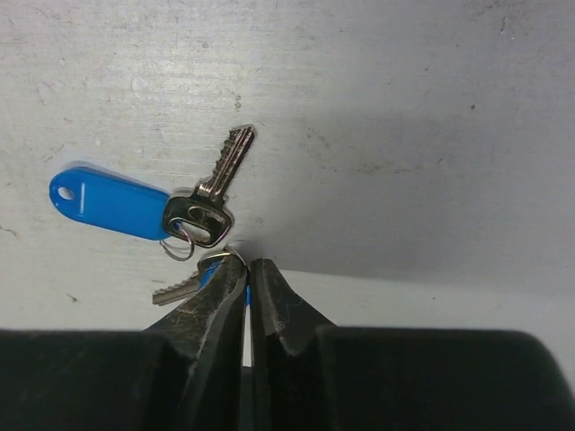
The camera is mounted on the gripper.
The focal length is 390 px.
Question: Checking: how far is the blue tag near [100, 199] from my camera right now? Reply in plain English.
Answer: The range from the camera to the blue tag near [100, 199] is 14.2 cm.

Question: How long do you think the blue tag near [100, 199] is? Reply in plain English.
Answer: Taking its longest dimension, the blue tag near [100, 199] measures about 4.2 cm.

